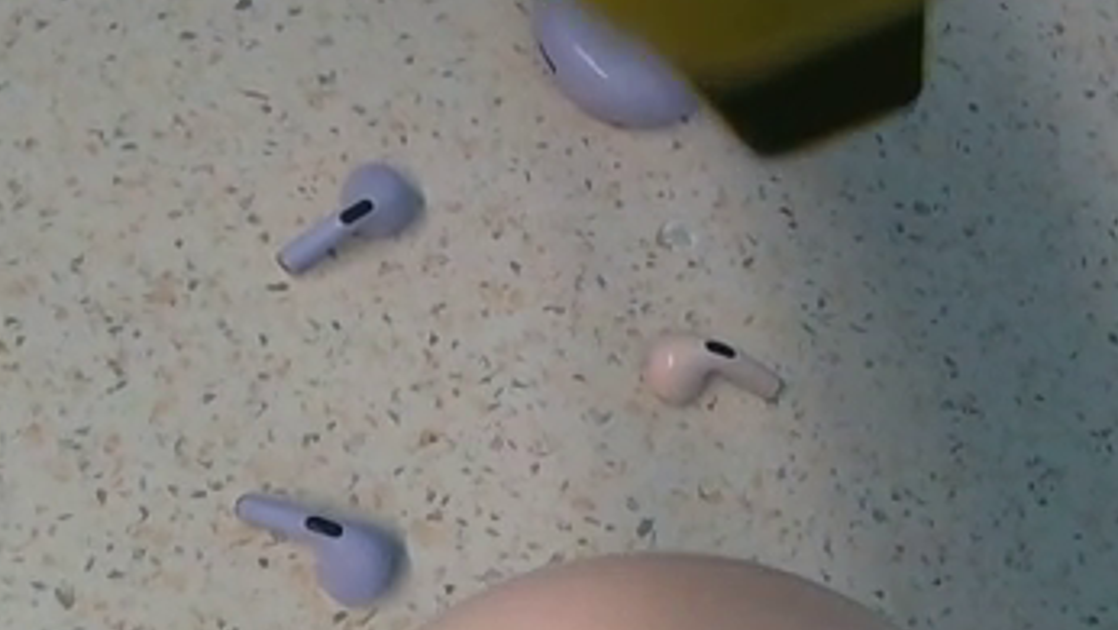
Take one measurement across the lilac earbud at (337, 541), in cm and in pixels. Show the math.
Physical size ≈ 2.9 cm
Endpoints: (285, 496), (392, 589)
Size in the image = sqrt((392 - 285)^2 + (589 - 496)^2) = 142 px
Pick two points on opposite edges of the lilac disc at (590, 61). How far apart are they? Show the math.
Physical size ≈ 4.2 cm
Endpoints: (535, 22), (677, 123)
Size in the image = sqrt((677 - 535)^2 + (123 - 22)^2) = 174 px
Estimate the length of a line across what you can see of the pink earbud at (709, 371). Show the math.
Physical size ≈ 3.0 cm
Endpoints: (644, 371), (773, 371)
Size in the image = 773 - 644 = 129 px
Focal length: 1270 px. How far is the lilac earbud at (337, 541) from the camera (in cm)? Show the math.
Depth = focal length * physical size / size in the image = 1270 * 2.9 / 142 = 25.9 cm
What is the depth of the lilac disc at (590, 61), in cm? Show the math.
Depth = focal length * physical size / size in the image = 1270 * 4.2 / 174 = 30.7 cm
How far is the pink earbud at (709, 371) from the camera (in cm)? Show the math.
Depth = focal length * physical size / size in the image = 1270 * 3.0 / 129 = 29.5 cm
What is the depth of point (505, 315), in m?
0.292
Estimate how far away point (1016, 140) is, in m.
0.354
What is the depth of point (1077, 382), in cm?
33.1
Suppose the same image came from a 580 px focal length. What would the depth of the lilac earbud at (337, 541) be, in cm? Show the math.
Depth = focal length * physical size / size in the image = 580 * 2.9 / 142 = 11.8 cm
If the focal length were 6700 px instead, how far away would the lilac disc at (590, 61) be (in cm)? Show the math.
Depth = focal length * physical size / size in the image = 6700 * 4.2 / 174 = 161.7 cm
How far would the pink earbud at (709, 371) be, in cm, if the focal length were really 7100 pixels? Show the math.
Depth = focal length * physical size / size in the image = 7100 * 3.0 / 129 = 165.1 cm
